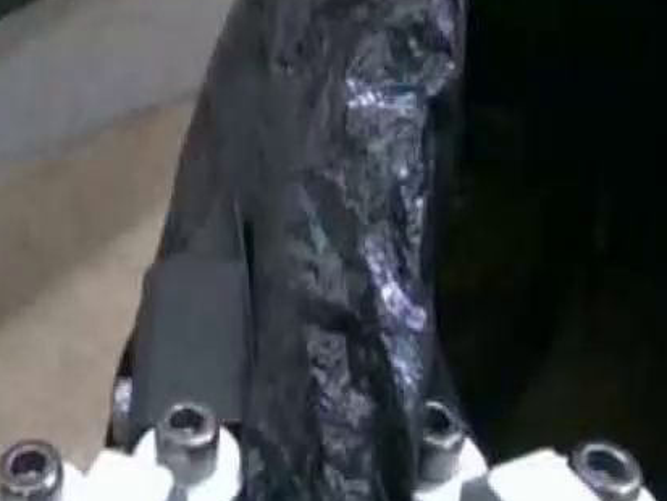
The surface at 241,235 has a depth from the camera of twelve centimetres.
The distance from the surface at 241,235 to the surface at 126,105 is sixty-two centimetres.
Between the surface at 126,105 and the surface at 299,427, the one that comes first in depth is the surface at 299,427.
